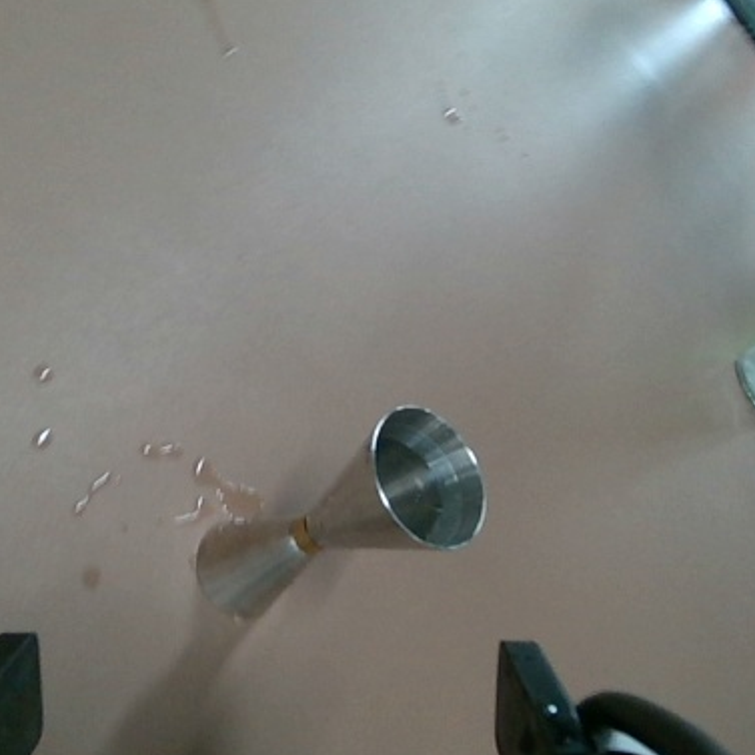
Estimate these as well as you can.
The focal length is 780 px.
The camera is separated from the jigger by 271 mm.
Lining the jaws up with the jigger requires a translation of 18 mm right and 7 mm up.
